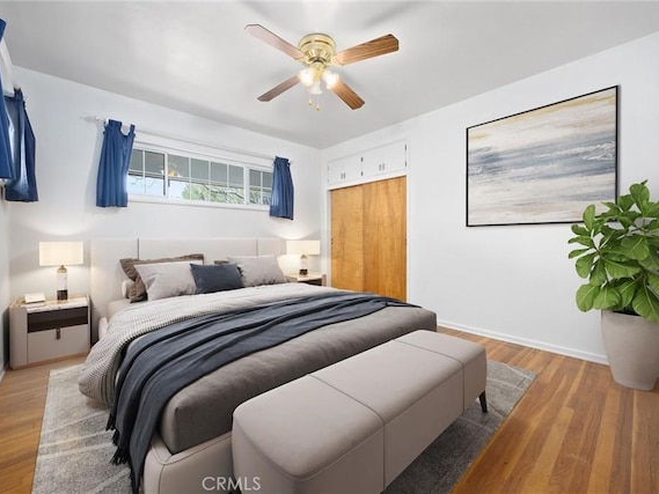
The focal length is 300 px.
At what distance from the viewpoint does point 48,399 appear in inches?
80.9

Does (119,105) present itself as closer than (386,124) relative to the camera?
Yes

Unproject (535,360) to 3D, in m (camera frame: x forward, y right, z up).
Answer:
(2.74, 1.87, -1.03)

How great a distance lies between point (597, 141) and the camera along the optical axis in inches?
105

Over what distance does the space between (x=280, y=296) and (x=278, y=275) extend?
991 mm

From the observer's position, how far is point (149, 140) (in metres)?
3.58

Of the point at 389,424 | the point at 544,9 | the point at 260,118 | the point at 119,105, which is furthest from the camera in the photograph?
the point at 260,118

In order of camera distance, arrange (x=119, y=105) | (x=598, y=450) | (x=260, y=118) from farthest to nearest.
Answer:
(x=260, y=118), (x=119, y=105), (x=598, y=450)

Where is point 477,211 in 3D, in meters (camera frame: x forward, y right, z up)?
(3.42, 1.68, 0.41)

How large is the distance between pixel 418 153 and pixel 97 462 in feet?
13.6

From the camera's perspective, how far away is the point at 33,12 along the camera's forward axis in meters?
2.13

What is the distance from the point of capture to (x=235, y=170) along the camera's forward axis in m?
4.35

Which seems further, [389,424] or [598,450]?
[598,450]

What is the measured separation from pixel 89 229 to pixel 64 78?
153 centimetres

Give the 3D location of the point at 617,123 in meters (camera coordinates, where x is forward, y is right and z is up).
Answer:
(2.58, 2.46, 1.06)

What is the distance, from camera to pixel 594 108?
2.67 metres

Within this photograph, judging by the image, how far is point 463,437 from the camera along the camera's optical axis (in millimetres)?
1680

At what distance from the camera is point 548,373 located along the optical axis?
2492 mm

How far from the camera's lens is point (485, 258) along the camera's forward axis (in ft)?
11.1

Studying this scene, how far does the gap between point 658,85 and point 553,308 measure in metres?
2.01

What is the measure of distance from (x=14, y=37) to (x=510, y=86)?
4503 mm

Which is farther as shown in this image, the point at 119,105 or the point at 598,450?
the point at 119,105

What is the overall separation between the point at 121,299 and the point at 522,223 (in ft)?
13.9
